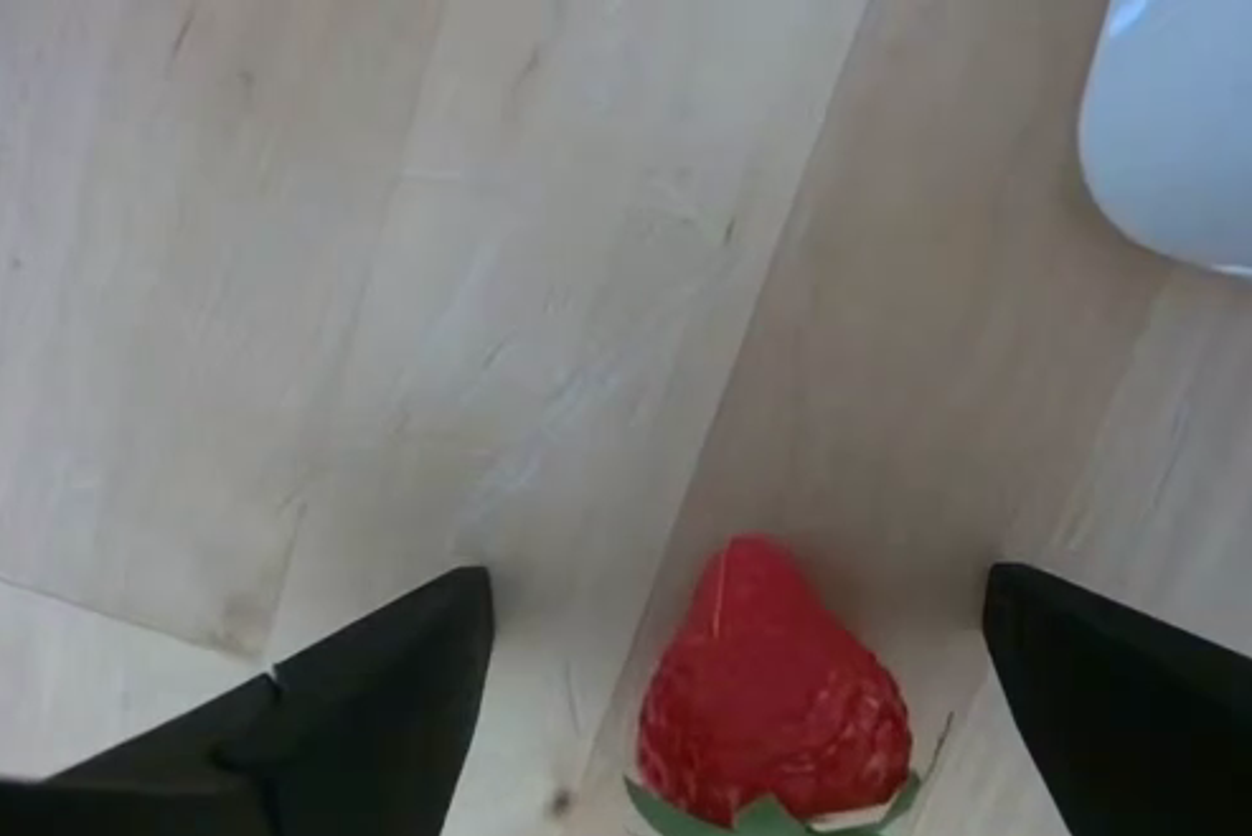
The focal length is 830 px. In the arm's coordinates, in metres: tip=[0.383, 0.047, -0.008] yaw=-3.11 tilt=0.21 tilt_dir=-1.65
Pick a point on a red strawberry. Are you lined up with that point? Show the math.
Red strawberry: pixel (773, 712)
Where the gripper would land: (745, 607)
Gap right in the picture ≈ 0.000 m
Gap up in the picture ≈ -0.005 m
Picture right, in the arm's axes = (cos(yaw), sin(yaw)) = (cos(-3.11), sin(-3.11)) = (-1.000, -0.032)
Picture up, in the arm's axes = (-sin(yaw), cos(yaw)) = (0.032, -1.000)
Move = gap right * picture right + gap up * picture up = 0.000 * (-1.000, -0.032) + (-0.005) * (0.032, -1.000) = (0.000, 0.005) m
Goal = tip + move = (0.383, 0.047) + (0.000, 0.005) = (0.383, 0.052) m
Distance to move = sqrt(0.000^2 + 0.005^2) = 0.005 m
Lined up (within 0.02 m)? 0.005 < 0.02, so yes
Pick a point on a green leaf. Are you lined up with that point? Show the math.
Green leaf: pixel (694, 834)
Where the gripper would land: (745, 607)
Gap right in the picture ≈ -0.009 m
Gap up in the picture ≈ -0.017 m
Picture right, in the arm's axes = (cos(yaw), sin(yaw)) = (cos(-3.11), sin(-3.11)) = (-1.000, -0.032)
Picture up, in the arm's axes = (-sin(yaw), cos(yaw)) = (0.032, -1.000)
Move = gap right * picture right + gap up * picture up = -0.009 * (-1.000, -0.032) + (-0.017) * (0.032, -1.000) = (0.008, 0.017) m
Goal = tip + move = (0.383, 0.047) + (0.008, 0.017) = (0.391, 0.064) m
Distance to move = sqrt(0.008^2 + 0.017^2) = 0.019 m
Lined up (within 0.02 m)? 0.019 < 0.02, so yes
